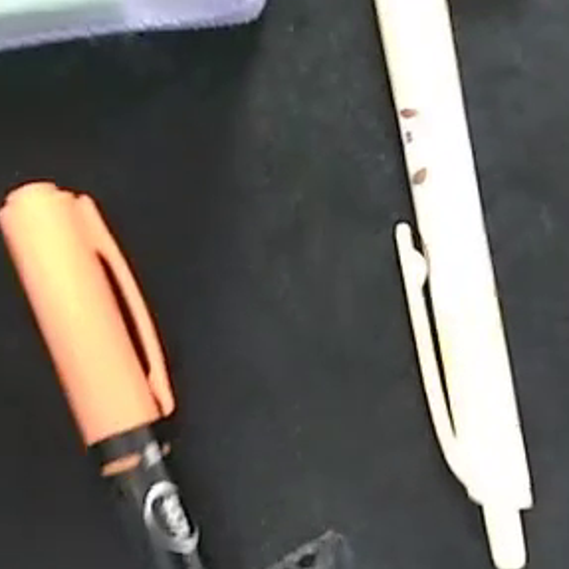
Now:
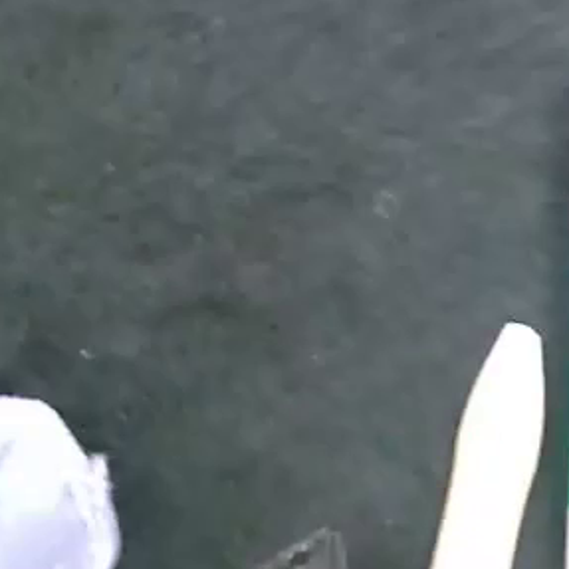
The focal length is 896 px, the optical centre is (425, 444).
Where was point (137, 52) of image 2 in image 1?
out of view
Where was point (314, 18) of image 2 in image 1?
out of view
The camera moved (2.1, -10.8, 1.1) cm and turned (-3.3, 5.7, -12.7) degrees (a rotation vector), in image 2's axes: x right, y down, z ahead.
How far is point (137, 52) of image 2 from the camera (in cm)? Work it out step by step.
Match in image 1: out of view, so can't triangulate
Depth ~ 14.8 cm
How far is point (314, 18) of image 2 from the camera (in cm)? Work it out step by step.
Match in image 1: out of view, so can't triangulate
Depth ~ 15.2 cm
